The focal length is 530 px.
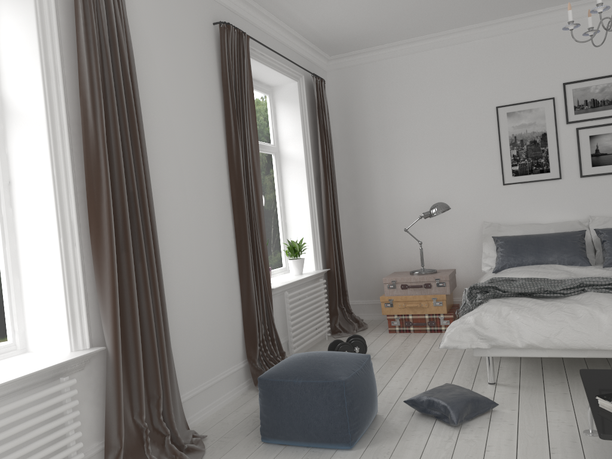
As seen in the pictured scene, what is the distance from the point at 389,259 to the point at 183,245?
3.15 metres

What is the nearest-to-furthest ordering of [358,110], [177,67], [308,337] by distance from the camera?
[177,67]
[308,337]
[358,110]

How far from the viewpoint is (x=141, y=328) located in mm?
2748

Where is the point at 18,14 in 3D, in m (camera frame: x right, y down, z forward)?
(-1.37, -1.03, 2.53)

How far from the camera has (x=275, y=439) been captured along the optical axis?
2836mm

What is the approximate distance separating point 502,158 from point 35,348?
4.59m

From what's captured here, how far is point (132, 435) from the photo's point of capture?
2620 mm

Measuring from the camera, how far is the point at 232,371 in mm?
3730

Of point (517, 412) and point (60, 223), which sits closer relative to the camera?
point (60, 223)

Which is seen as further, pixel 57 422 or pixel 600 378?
pixel 600 378

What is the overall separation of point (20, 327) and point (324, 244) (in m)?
3.43

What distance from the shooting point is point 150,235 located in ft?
9.17

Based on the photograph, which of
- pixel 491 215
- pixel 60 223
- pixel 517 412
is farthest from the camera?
pixel 491 215

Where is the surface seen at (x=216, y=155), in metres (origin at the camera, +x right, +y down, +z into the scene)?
(-0.64, -0.53, 3.78)

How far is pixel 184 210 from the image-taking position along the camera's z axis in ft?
11.1

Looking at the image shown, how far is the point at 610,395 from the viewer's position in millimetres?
2190

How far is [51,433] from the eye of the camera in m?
2.23

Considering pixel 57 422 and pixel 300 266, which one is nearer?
pixel 57 422

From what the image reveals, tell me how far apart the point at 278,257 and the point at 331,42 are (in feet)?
7.58

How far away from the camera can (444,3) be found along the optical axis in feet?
15.7

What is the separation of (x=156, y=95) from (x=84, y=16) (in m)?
0.67

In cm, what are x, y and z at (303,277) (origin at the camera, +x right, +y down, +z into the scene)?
(-2, 44, 486)

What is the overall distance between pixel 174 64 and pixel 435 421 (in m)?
2.70
